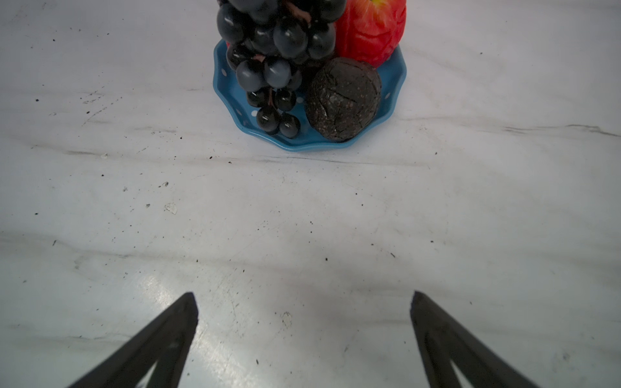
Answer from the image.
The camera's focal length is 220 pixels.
In the plane at right angles to the fingers, the tool must move to align with the blackish avocado @ (343, 98) by 0.028 meters right and 0.070 meters up.
Pointing the fingers straight at the blue fruit bowl @ (303, 144) calls for a shift of 0.002 meters left and 0.030 meters up.
Counting only the direction the gripper points, the blue fruit bowl @ (303, 144) is ahead of the jaw tips by 0.136 meters.
Projected onto the approach axis, the distance from the fingertips to the blackish avocado @ (343, 98) comes to 0.109 meters.
